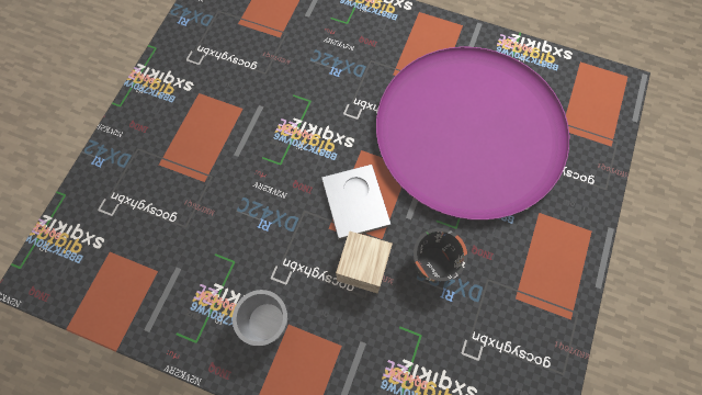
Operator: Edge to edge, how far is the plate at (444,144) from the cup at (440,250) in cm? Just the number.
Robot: 3.7
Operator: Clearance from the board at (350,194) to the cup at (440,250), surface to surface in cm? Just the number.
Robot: 5.0
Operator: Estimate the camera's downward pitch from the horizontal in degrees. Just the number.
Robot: 70
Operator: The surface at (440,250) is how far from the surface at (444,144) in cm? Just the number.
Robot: 16.1
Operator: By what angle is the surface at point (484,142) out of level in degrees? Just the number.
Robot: 0
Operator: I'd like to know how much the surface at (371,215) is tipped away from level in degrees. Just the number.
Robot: 0
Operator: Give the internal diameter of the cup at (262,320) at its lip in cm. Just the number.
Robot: 5.6
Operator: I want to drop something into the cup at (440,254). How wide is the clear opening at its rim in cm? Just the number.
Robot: 5.9
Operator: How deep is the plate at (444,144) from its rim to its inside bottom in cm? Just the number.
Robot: 1.6
